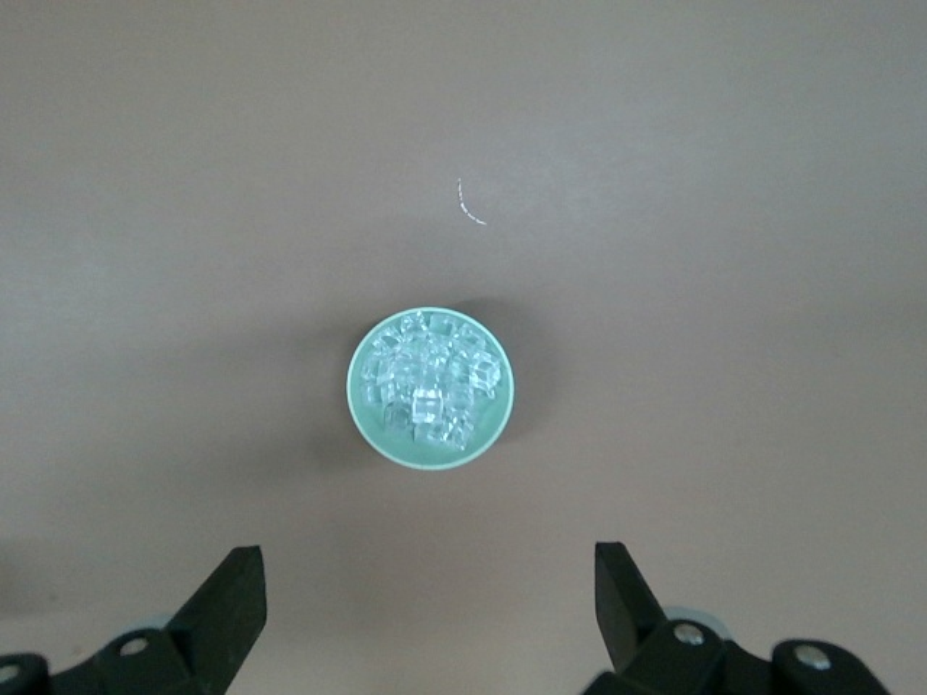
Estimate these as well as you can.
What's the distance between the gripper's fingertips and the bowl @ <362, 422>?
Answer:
About 311 millimeters.
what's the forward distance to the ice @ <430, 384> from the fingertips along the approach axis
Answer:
About 313 millimeters.
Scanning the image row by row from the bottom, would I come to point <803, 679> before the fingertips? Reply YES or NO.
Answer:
YES.
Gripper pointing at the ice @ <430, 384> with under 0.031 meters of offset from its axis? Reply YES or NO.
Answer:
YES.
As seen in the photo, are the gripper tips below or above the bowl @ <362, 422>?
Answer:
Below.
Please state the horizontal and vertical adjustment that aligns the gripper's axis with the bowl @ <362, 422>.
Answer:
Left: 73 millimeters, then down: 35 millimeters.
